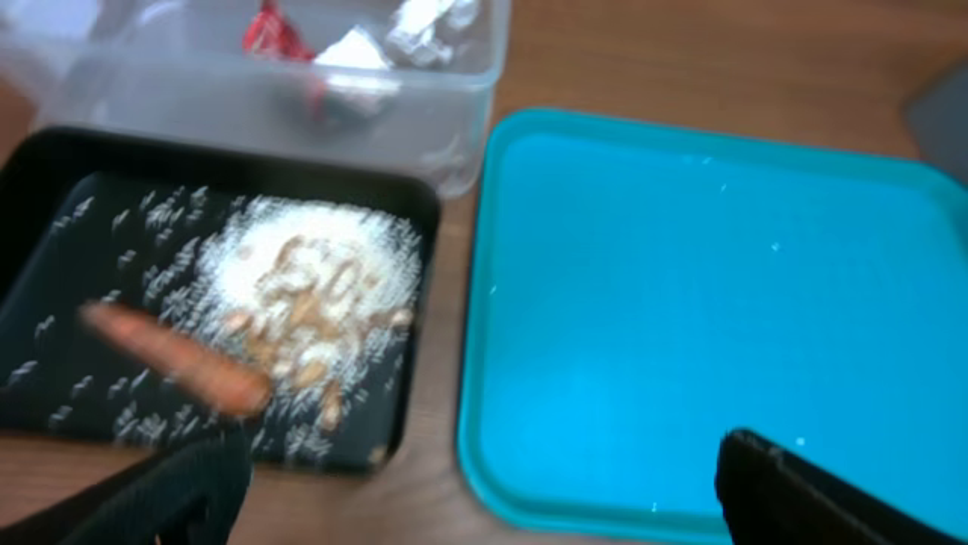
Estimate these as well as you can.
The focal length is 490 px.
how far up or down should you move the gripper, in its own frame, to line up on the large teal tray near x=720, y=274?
8.8 cm down.
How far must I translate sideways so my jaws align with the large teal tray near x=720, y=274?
17.4 cm to the right.
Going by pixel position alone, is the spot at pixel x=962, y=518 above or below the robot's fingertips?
Below.
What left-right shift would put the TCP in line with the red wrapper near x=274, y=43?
16.6 cm to the left.
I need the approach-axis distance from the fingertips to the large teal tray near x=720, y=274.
25.4 cm.
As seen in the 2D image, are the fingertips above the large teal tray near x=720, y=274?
No.
